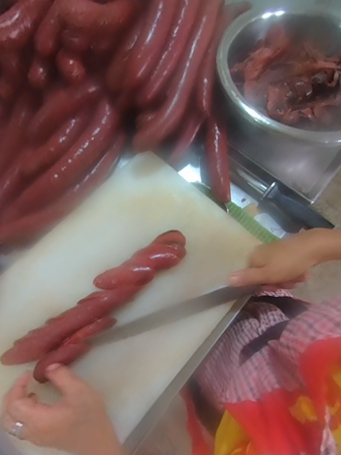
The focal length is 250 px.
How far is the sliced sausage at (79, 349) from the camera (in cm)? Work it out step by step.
Edges: (34, 378), (113, 318)
Physical size: about 13.5 cm
Size in pixels = sqrt((113 - 34)^2 + (378 - 318)^2) = 99 px
Depth = focal length * physical size / size in pixels = 250 * 13.5 / 99 = 34.1 cm
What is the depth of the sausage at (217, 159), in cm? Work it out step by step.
Edges: (212, 114), (220, 203)
Physical size: about 15.3 cm
Size in pixels = sqrt((220 - 212)^2 + (203 - 114)^2) = 89 px
Depth = focal length * physical size / size in pixels = 250 * 15.3 / 89 = 43.0 cm
